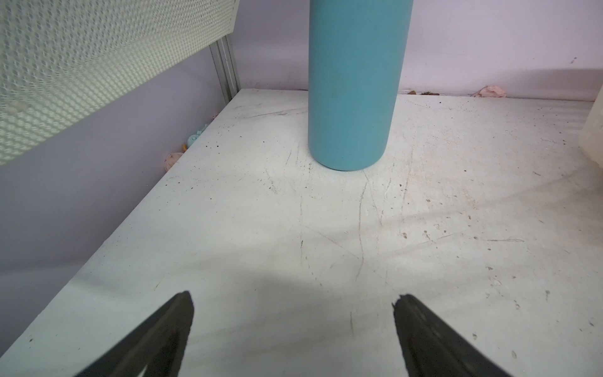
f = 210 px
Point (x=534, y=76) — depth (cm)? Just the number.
32.3

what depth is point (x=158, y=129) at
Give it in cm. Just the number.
30.6

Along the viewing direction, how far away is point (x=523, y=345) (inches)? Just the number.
5.7

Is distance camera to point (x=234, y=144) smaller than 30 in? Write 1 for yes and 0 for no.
1

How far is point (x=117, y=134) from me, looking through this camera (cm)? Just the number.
25.2

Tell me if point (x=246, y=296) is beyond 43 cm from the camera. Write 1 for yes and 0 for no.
0

